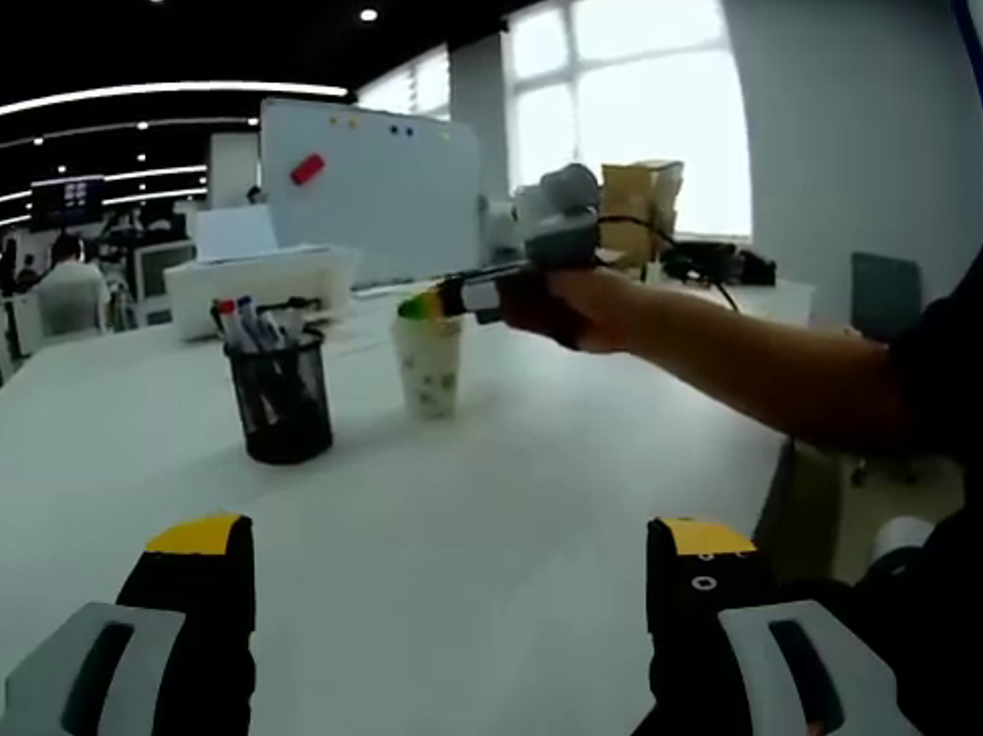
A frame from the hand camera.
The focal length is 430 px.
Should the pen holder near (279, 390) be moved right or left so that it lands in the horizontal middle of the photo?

right

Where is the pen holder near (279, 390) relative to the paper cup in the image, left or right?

left

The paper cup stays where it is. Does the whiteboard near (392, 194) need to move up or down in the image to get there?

down

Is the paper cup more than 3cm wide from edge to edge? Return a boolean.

true

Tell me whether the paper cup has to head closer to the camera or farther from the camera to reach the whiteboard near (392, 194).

farther

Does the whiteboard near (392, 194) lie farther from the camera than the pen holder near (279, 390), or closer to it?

farther

